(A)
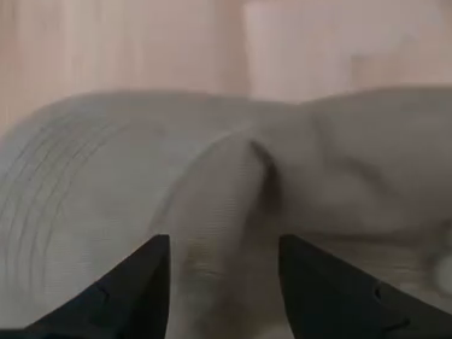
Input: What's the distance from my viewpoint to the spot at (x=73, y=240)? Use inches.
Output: about 5.0 inches
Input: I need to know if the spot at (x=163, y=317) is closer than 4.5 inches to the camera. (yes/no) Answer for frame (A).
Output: yes
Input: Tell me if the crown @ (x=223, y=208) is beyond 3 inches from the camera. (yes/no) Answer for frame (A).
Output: yes
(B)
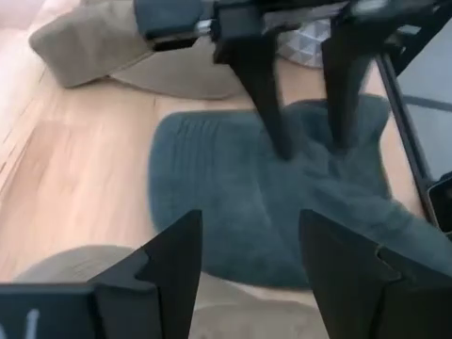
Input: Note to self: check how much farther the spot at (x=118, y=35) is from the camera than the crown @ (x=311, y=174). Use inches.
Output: about 1.6 inches
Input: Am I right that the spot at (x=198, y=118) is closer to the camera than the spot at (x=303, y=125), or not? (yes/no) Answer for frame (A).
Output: no
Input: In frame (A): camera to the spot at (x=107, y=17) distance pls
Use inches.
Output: about 8.0 inches
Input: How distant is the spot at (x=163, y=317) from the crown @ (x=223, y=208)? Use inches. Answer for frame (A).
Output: about 1.6 inches
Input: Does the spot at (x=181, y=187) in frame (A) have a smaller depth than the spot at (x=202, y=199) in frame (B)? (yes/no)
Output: yes
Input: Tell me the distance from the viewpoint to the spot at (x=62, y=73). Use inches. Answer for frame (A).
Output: about 7.8 inches
